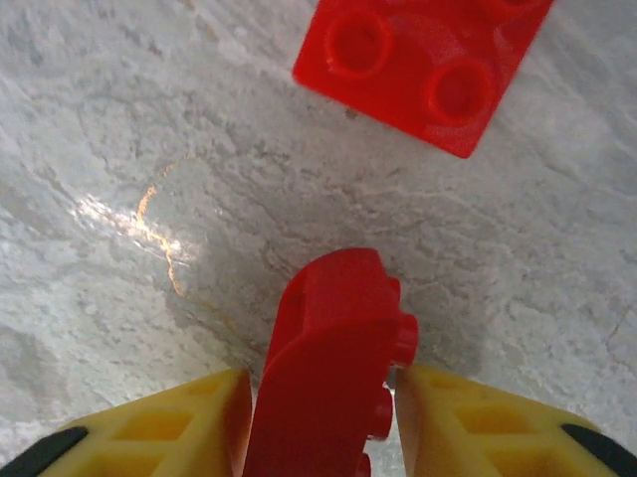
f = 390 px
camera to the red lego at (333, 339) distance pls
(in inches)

Maybe 2.5 inches.

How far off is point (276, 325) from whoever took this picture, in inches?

I'd estimate 3.0 inches.

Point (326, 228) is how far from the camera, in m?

Close to 0.086 metres.

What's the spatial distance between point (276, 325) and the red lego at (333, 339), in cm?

Around 1.8 centimetres.

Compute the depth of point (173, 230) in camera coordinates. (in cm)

The depth is 8.6 centimetres.

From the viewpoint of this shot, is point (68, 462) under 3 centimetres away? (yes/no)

no

